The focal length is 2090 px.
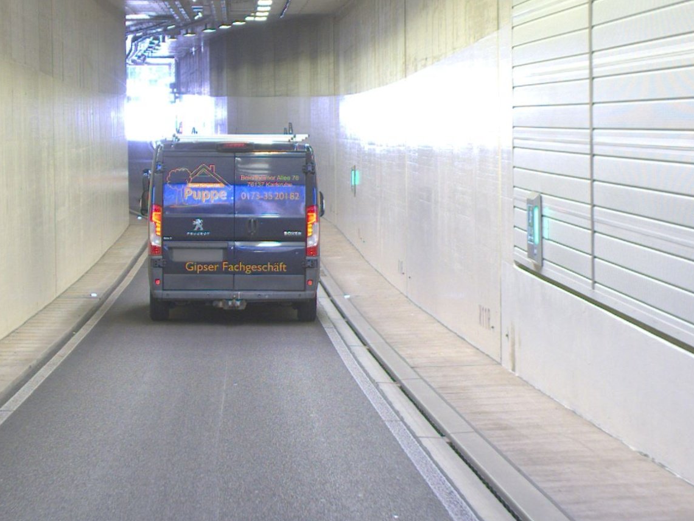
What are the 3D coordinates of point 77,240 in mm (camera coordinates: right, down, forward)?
(-3779, -280, 29161)

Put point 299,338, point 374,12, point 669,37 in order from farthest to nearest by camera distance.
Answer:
point 374,12 → point 299,338 → point 669,37

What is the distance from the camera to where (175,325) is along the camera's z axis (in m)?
24.7

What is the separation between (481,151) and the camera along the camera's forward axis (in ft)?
72.0

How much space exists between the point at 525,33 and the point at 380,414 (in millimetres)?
3924

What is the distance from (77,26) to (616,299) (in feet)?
55.7

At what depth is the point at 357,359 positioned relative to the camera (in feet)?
67.8

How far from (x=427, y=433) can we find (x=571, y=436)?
104 cm

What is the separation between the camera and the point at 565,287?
16265 millimetres

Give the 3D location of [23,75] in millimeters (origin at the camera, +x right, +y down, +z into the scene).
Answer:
(-3491, -1988, 22397)

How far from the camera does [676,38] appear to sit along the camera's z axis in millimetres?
11757

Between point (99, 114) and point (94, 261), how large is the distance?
295cm

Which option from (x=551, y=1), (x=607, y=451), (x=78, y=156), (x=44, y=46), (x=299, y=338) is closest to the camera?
(x=607, y=451)

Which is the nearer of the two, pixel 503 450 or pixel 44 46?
pixel 503 450

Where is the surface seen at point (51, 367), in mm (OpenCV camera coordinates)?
(-2739, 980, 19250)

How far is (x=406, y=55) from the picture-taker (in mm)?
32124

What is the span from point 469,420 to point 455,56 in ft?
33.5

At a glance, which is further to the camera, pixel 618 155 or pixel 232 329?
pixel 232 329

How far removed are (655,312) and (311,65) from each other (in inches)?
1793

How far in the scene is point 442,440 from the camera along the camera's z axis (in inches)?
555

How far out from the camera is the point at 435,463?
42.7 feet

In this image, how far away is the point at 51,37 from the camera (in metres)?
25.6

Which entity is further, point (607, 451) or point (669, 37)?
point (607, 451)
